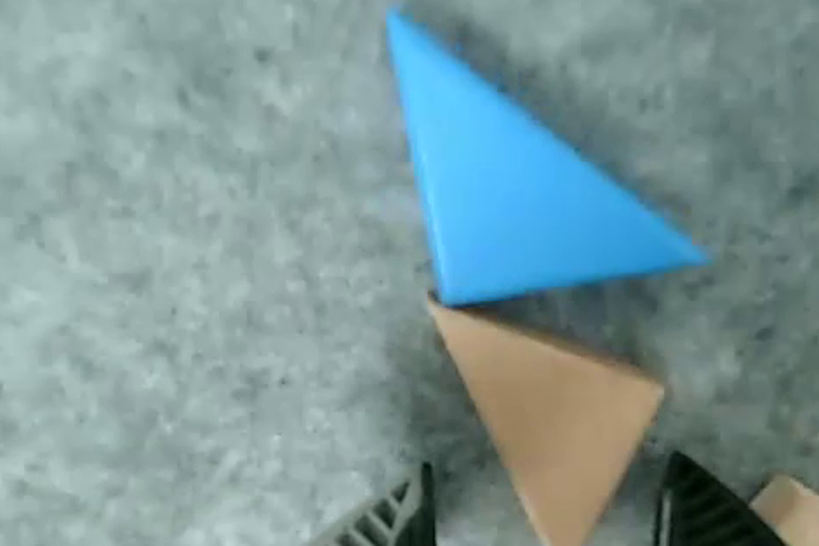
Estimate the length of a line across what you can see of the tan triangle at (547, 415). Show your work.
Physical span ≈ 2.2 cm
Edge pixels: (492, 442), (641, 370)
Apparent span = √((641 − 492)² + (442 − 370)²) = 165 px
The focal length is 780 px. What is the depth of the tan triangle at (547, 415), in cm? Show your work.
Distance = focal length × physical span ÷ apparent span = 780 × 2.2 ÷ 165 = 10.4 cm
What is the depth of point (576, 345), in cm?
10.9
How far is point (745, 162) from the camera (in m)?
0.105
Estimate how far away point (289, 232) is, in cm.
10.3
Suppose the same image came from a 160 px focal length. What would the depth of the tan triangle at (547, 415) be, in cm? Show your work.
Distance = focal length × physical span ÷ apparent span = 160 × 2.2 ÷ 165 = 2.1 cm
